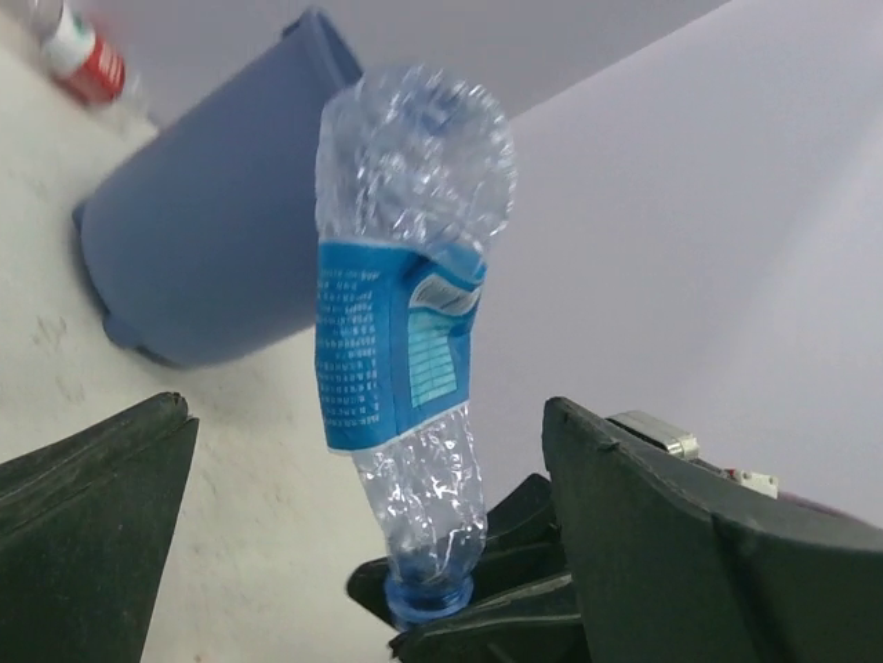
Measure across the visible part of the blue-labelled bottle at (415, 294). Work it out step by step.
Real size ≈ 18.5 cm
Edge pixels: (415, 66), (415, 623)
Size in the image = 623 − 66 = 557 px
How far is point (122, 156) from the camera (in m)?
0.641
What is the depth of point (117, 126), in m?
0.656
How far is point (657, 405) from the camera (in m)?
0.796
